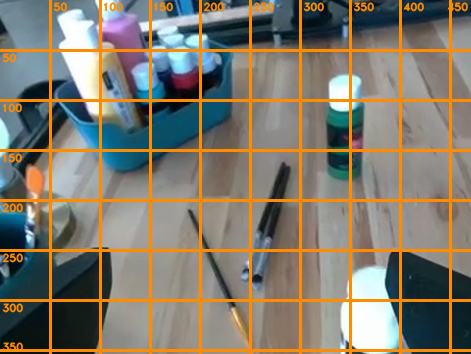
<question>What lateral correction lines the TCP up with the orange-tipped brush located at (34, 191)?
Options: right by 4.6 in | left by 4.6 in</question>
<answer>left by 4.6 in</answer>
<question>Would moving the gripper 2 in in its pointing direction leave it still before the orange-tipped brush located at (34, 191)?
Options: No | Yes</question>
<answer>Yes</answer>
